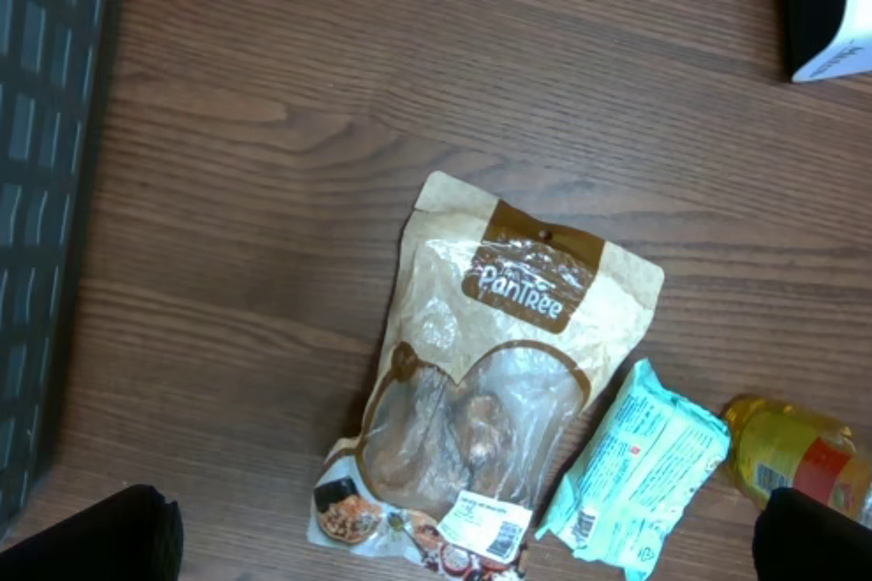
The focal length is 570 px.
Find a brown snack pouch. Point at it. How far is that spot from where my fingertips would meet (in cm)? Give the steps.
Where the fingertips would meet: at (442, 521), depth ≈ 9.5 cm
Brown snack pouch: at (525, 298), depth ≈ 33.6 cm
Ahead = object depth − fingertip depth = 33.6 − 9.5 = 24.1 cm
Right of the fingertips ≈ 4.7 cm
Down from the fingertips ≈ -4.6 cm
Straight-line distance = √(ahead² + right² + down²) = √(24.1² + 4.7² + (-4.6)²) = 25.0 cm
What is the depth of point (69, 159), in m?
0.278
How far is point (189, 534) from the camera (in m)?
0.354
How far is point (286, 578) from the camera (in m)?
0.361
